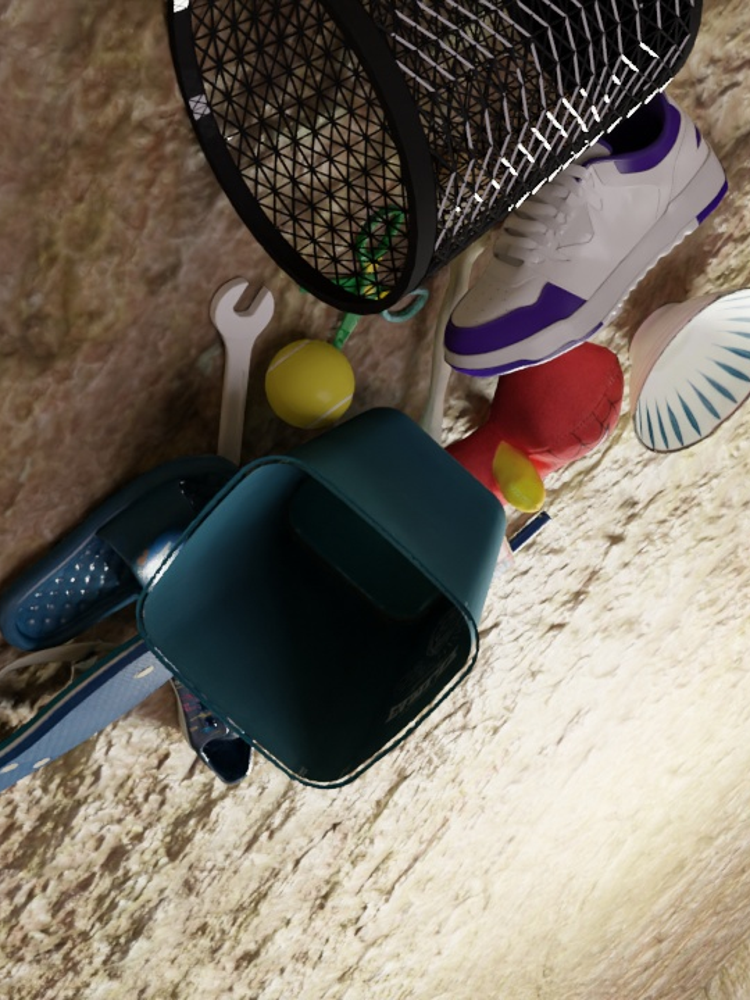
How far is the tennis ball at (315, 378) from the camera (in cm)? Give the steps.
Edge pixels: (264, 384), (355, 384)
Physical span across the view ≈ 6.7 cm
Apparent span = 355 - 264 = 91 px
Focal length ≈ 1270 px
Depth = focal length · physical span / apparent span = 1270 · 6.7 / 91 = 93.5 cm
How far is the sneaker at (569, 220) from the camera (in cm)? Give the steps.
Edge pixels: (455, 370), (698, 128)
Physical span across the view ≈ 23.6 cm
Apparent span = √((698 - 455)² + (370 - 128)²) = 343 px
Depth = focal length · physical span / apparent span = 1270 · 23.6 / 343 = 87.4 cm
